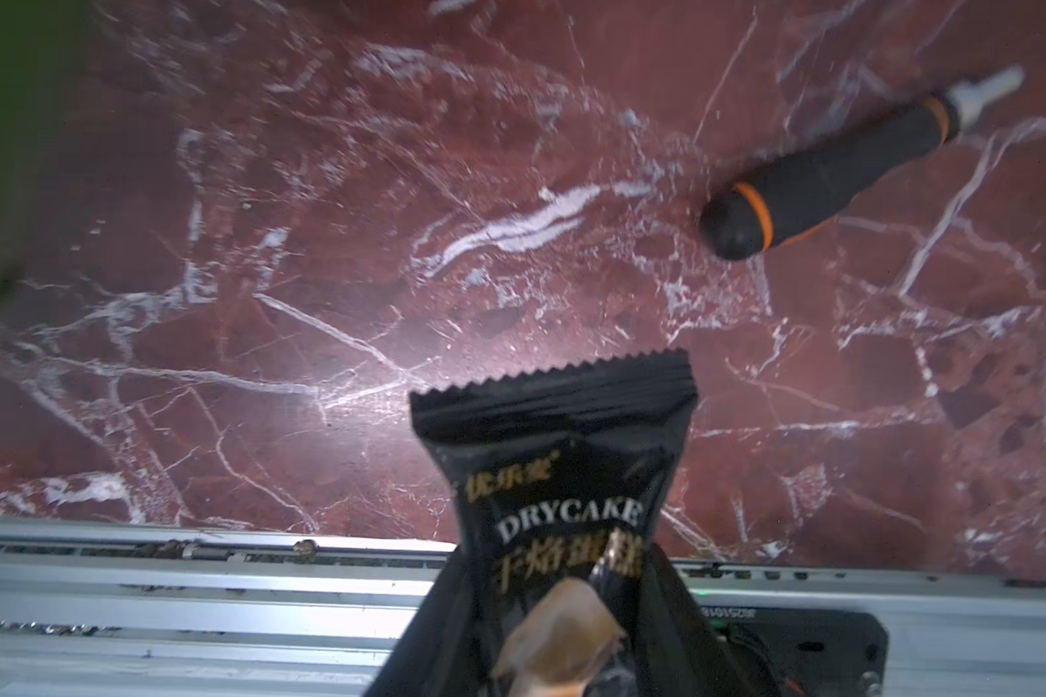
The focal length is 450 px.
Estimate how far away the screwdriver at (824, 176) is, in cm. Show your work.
Physical size ≈ 16.1 cm
Edge pixels: (708, 242), (1019, 66)
Size in pixels = √((1019 − 708)² + (242 − 66)²) = 357 px
Distance = focal length × physical size / size in pixels = 450 × 16.1 / 357 = 20.3 cm
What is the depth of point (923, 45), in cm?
21.7
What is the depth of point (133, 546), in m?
0.28
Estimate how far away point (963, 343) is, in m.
0.24
